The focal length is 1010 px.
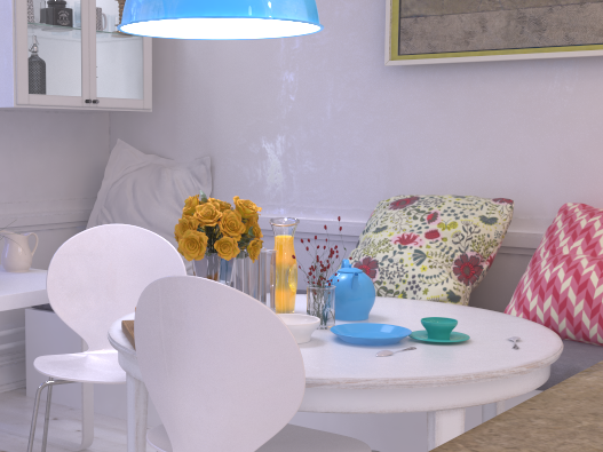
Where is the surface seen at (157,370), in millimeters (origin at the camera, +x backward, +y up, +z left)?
(-2102, -302, 302)

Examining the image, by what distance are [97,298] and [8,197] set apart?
145cm

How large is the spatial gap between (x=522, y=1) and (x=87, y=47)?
1.75 metres

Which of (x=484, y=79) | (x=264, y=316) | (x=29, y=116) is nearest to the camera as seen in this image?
(x=264, y=316)

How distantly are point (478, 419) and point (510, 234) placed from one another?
2.97 feet

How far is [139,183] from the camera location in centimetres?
463

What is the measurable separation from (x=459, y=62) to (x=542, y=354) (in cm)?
173

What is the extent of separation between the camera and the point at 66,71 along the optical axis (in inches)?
163

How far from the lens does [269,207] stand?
442 centimetres

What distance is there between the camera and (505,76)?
3821 millimetres

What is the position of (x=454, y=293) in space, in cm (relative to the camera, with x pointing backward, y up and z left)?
(-348, -23, -51)

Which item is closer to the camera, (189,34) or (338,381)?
(338,381)

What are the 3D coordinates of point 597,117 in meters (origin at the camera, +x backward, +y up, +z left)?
(-3.65, 0.37, -1.02)

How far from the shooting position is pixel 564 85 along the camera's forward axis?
371 cm

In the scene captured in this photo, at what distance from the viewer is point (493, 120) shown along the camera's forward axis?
3.86 m

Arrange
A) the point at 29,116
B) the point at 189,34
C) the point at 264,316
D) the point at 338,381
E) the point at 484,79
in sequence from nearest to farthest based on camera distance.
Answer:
1. the point at 264,316
2. the point at 338,381
3. the point at 189,34
4. the point at 484,79
5. the point at 29,116

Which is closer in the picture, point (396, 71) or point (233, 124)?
point (396, 71)

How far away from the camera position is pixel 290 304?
9.12ft

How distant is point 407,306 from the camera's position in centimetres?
300

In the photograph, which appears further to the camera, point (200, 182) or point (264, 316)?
point (200, 182)

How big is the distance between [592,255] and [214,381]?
172 cm

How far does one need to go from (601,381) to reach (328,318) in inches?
57.4

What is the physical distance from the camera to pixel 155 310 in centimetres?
208
